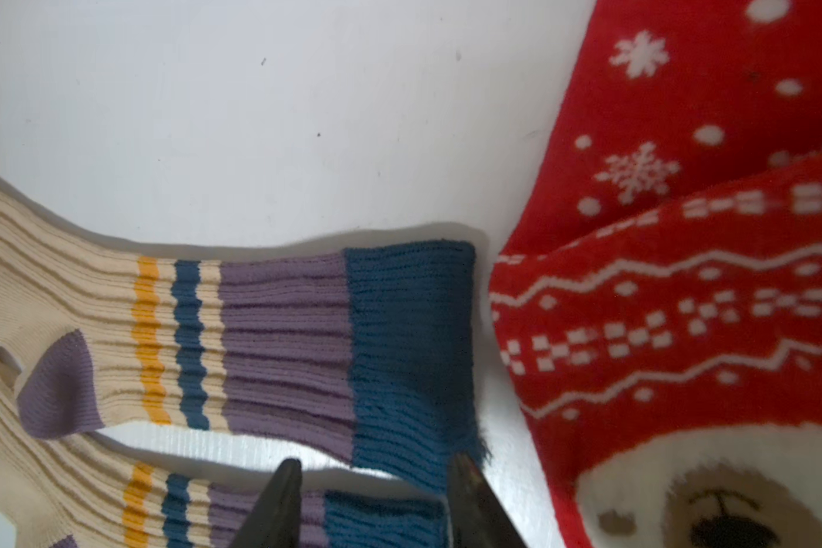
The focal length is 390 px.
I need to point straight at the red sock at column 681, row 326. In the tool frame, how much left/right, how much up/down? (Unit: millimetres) Move 75 mm to the right and 33 mm up.
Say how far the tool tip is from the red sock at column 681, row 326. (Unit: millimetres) 83 mm, roughly.
